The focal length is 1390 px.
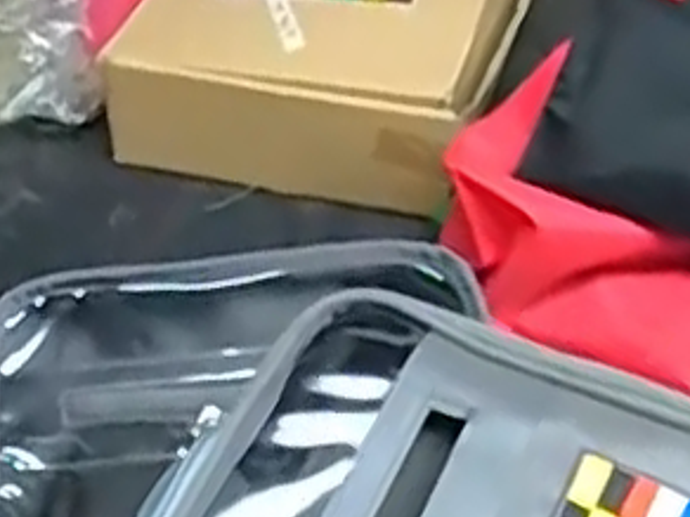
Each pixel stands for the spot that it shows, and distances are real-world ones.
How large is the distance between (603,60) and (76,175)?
0.32 metres

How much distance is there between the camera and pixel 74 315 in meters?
0.62

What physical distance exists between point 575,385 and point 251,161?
15.99 inches

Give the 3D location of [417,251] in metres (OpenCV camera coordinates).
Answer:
(0.032, -0.003, 0.630)

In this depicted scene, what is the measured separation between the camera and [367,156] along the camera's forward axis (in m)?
0.80

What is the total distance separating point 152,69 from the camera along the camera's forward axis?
78.7 cm

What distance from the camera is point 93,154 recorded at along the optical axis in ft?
2.78

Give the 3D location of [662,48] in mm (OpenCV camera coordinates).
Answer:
(148, -98, 679)

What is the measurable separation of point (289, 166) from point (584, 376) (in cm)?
39.4

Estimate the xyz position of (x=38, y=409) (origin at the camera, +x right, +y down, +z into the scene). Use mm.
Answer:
(-132, 65, 589)

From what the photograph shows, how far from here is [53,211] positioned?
0.80 m

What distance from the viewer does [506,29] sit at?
33.55 inches

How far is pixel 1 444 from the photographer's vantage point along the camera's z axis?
57.5 centimetres

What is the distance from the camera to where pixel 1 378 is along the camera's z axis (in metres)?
0.60

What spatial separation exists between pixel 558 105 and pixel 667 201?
0.229 feet

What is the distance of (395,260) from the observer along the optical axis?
0.63 m
